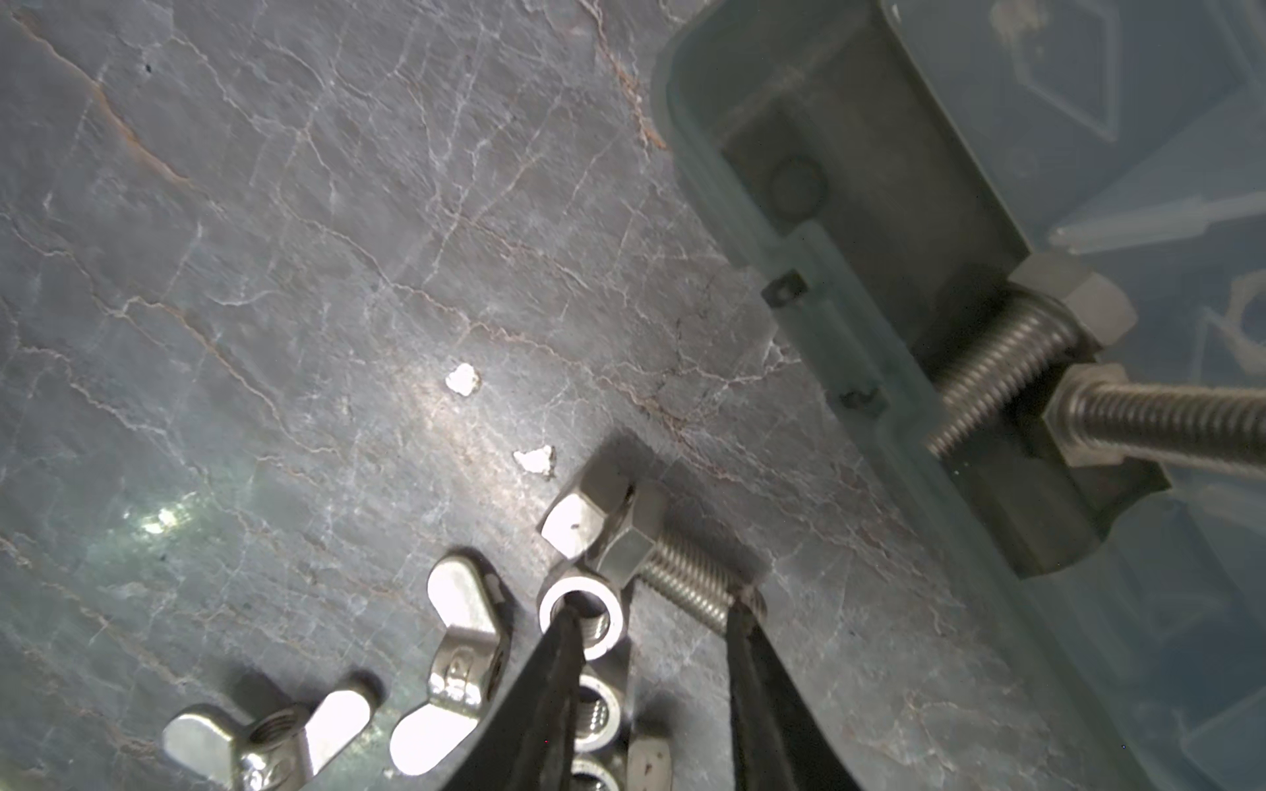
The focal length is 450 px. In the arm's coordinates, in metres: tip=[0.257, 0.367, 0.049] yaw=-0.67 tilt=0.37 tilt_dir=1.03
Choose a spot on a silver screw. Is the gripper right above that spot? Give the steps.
Silver screw: at (1180, 424)
Spot straight below the gripper: (648, 580)
Offset right in the picture ~ 0.107 m
Offset up in the picture ~ 0.042 m
Picture right, in the arm's axes = (cos(yaw), sin(yaw)) = (cos(-0.67), sin(-0.67)) = (0.784, -0.621)
Picture up, in the arm's axes = (-sin(yaw), cos(yaw)) = (0.621, 0.784)
Move = offset right * picture right + offset up * picture up = 0.107 * (0.784, -0.621) + 0.042 * (0.621, 0.784) = (0.110, -0.034) m
New position = tip + move = (0.257, 0.367) + (0.110, -0.034) = (0.367, 0.333) m
Distance to move = sqrt(0.110**2 + (-0.034)**2) = 0.115 m
Lined up (within 0.02 m)? 0.115 >= 0.02, so no
